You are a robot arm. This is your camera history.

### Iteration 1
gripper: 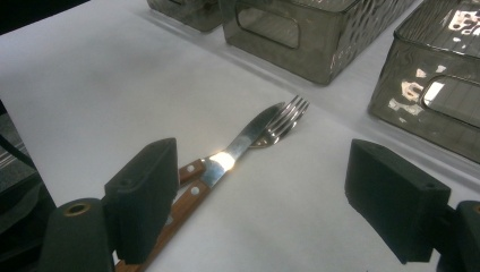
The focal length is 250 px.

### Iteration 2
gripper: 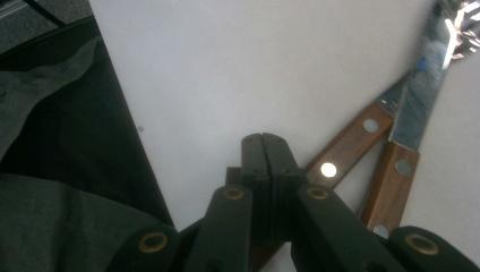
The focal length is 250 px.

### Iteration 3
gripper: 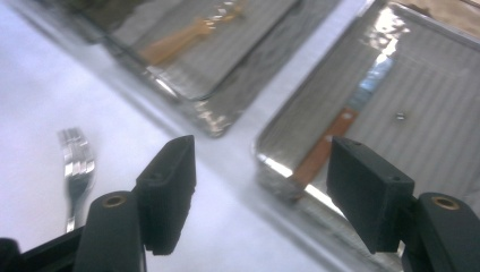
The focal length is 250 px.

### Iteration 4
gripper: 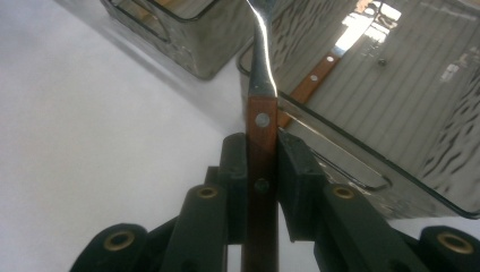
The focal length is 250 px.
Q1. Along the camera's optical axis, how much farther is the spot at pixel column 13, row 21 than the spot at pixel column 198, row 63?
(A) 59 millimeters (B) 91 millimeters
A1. A

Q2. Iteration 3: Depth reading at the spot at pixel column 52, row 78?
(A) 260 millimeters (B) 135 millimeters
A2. A

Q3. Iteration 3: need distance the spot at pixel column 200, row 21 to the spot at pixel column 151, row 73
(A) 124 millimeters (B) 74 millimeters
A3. A

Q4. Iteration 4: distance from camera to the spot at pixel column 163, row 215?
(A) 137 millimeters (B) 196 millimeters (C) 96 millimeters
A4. B

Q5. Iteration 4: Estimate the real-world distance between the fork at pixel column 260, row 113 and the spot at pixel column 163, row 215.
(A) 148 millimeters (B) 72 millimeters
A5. A

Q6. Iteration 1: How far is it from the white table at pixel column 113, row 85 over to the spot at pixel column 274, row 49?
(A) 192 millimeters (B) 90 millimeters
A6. A

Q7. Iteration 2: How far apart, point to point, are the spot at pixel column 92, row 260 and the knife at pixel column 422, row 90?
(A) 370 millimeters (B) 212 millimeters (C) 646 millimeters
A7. B

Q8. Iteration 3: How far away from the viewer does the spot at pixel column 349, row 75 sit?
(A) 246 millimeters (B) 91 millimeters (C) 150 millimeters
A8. A

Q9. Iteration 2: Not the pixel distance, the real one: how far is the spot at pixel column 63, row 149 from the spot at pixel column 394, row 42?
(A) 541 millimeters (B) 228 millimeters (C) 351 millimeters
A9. B

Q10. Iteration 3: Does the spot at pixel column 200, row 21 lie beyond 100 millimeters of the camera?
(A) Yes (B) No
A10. A

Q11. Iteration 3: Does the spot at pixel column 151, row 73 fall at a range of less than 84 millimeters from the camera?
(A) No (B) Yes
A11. A

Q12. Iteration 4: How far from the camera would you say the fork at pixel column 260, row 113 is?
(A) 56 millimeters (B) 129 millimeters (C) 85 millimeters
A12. C

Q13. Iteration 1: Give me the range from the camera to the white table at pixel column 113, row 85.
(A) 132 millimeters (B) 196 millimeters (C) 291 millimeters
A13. C

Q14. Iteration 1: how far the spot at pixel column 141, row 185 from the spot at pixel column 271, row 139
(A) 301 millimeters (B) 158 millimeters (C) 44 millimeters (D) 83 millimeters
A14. B

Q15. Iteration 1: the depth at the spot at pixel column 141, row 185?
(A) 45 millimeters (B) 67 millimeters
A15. B

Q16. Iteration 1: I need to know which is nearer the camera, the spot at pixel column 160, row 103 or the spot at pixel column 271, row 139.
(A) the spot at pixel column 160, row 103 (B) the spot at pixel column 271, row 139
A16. B

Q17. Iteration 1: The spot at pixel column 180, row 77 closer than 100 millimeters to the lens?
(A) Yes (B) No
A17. B

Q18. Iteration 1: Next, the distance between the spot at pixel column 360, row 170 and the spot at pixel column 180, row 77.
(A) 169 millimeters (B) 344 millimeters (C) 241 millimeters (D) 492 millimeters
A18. C

